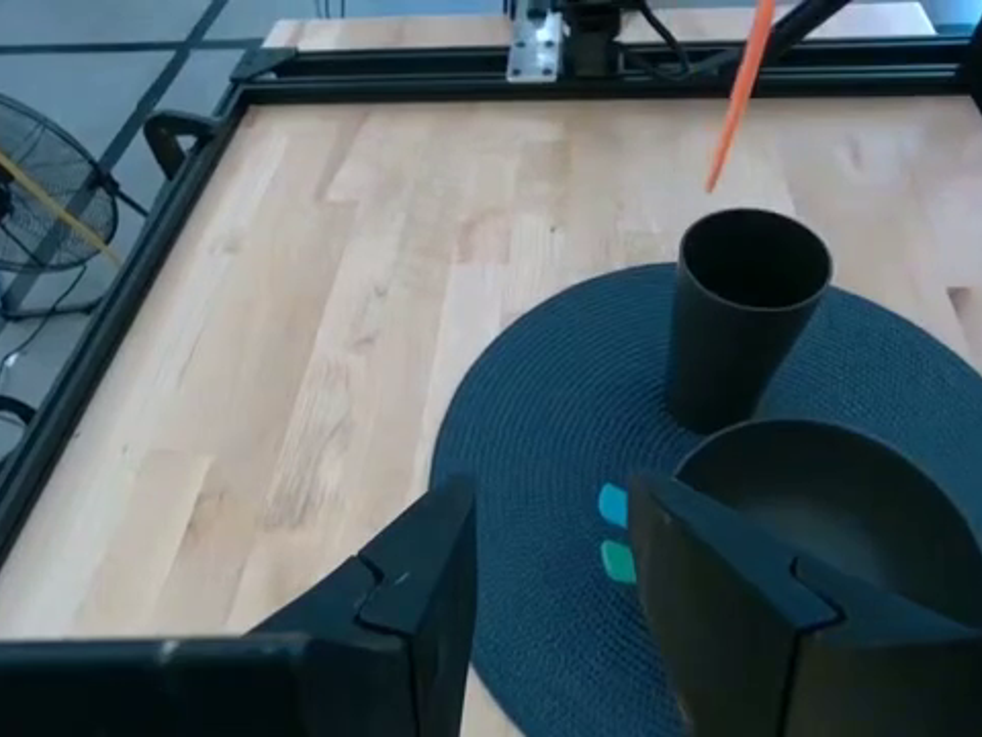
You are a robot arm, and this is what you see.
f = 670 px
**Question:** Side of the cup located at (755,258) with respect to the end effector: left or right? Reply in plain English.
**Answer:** In this image, the cup located at (755,258) sits on the gripper's right.

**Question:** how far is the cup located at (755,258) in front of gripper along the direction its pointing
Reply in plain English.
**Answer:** Only counting the approach direction, the cup located at (755,258) is forward of the fingertip plane by 28.1 cm.

